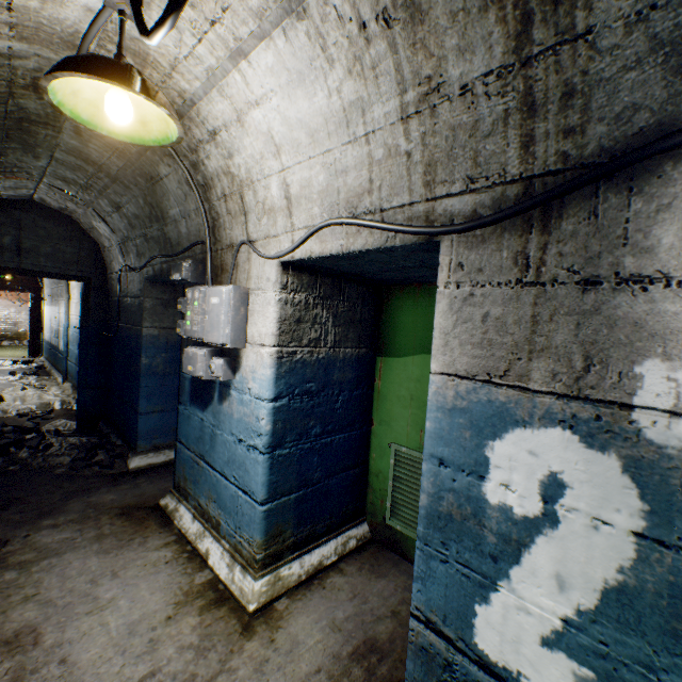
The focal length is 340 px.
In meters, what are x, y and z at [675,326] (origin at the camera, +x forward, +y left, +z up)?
(0.86, -0.84, 0.04)

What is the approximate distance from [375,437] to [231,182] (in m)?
2.17

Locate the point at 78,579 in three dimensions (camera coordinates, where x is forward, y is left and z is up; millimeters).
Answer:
(2217, 1708, -1548)

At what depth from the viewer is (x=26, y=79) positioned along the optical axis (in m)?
1.96

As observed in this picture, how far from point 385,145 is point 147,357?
3.58m

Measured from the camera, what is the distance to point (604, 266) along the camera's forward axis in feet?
3.14

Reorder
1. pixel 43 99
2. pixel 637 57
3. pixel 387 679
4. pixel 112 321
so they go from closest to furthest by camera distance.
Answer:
1. pixel 637 57
2. pixel 387 679
3. pixel 43 99
4. pixel 112 321

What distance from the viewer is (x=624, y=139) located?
91 cm

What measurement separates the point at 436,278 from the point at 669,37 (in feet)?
4.92

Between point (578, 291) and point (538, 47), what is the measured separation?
2.34ft

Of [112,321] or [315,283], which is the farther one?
[112,321]

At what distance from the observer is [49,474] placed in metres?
3.56

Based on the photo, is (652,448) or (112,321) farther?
(112,321)

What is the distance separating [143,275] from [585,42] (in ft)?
13.5

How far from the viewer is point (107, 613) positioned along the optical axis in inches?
78.1

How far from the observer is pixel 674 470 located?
33.6 inches

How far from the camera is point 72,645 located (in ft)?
5.84

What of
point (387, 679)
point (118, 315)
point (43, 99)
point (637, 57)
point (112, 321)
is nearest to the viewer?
point (637, 57)

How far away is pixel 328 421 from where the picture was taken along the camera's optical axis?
2500 millimetres

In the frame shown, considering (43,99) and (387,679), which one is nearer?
(387,679)

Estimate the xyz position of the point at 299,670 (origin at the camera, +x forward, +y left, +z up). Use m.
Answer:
(1.73, 0.21, -1.68)

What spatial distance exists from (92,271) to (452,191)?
17.3 ft

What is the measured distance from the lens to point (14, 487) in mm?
3268
